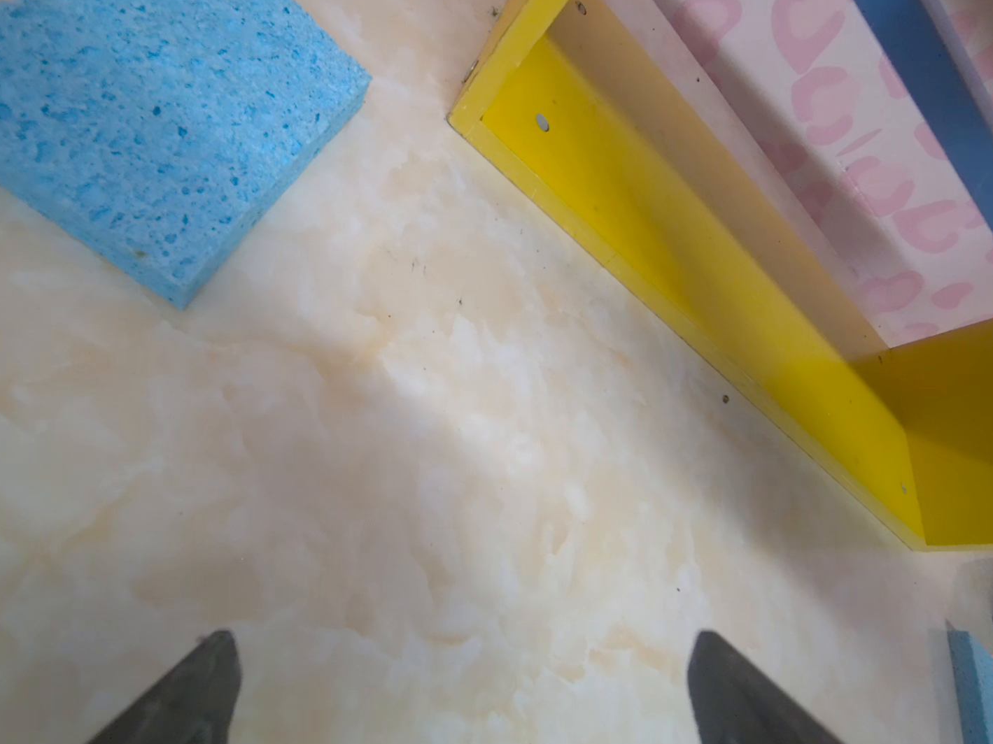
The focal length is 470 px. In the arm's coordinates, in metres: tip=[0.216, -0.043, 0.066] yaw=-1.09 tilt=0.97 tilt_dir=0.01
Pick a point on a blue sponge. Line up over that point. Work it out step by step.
Blue sponge: at (143, 98)
Spot straight below the gripper: (344, 636)
Error right in the picture ≈ -0.079 m
Error up in the picture ≈ 0.139 m
Picture right, in the arm's axes = (cos(yaw), sin(yaw)) = (cos(-1.09), sin(-1.09)) = (0.462, -0.887)
Picture up, in the arm's axes = (-sin(yaw), cos(yaw)) = (0.887, 0.462)
Move = error right × picture right + error up × picture up = -0.079 × (0.462, -0.887) + 0.139 × (0.887, 0.462) = (0.087, 0.134) m
Target = tip + move = (0.216, -0.043) + (0.087, 0.134) = (0.303, 0.091) m
Length of the move = √(0.087² + 0.134²) = 0.160 m
Already lined up (within 0.02 m)? 0.160 ≥ 0.02, so no
